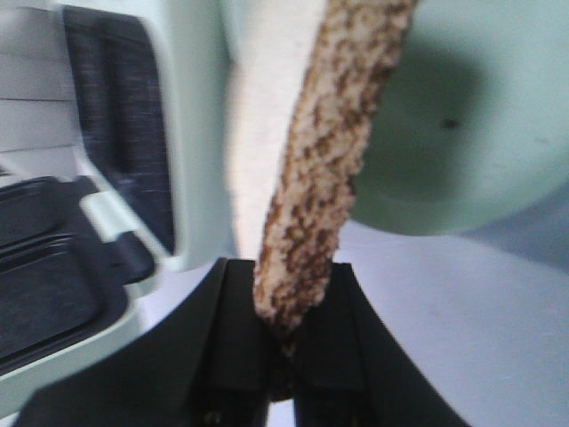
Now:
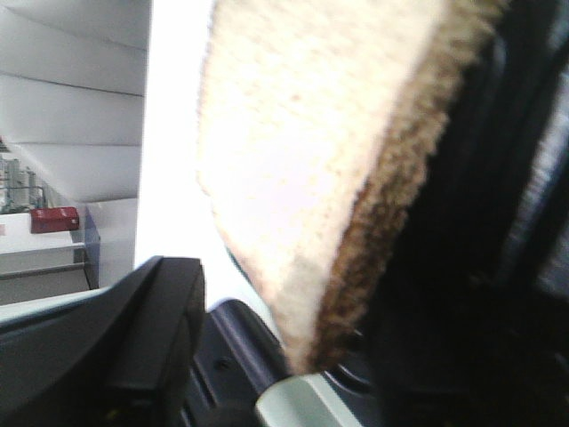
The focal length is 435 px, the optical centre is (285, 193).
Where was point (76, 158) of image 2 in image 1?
[48, 159]
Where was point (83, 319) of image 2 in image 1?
on the gripper
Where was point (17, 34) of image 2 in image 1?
out of view
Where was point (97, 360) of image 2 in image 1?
on the gripper
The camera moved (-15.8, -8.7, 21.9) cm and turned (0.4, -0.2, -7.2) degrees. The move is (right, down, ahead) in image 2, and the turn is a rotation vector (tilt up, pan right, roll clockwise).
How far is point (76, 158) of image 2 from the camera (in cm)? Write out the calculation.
Match in image 1: (48, 159)
Lens distortion: small
With the camera's turn undone = (48, 159) rotated by (-0.4, 0.2, 7.2) degrees = (56, 133)
Disparity in y = 133 − 158 = -25 px
Pixels from centre = 133 − 193 = -60 px
Depth = (focal length × move down − pixels from centre × move ahead) ÷ disparity = (435 × (-8.7) − (-60) × 21.9) ÷ (-25) = (-3784.5 − (-1314)) ÷ (-25) = -2470.5 ÷ (-25) = 98.8 cm
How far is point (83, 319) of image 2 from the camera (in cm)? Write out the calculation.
Match in image 1: it moves with the camera, so can't triangulate
Depth by eye ≈ 8.1 cm
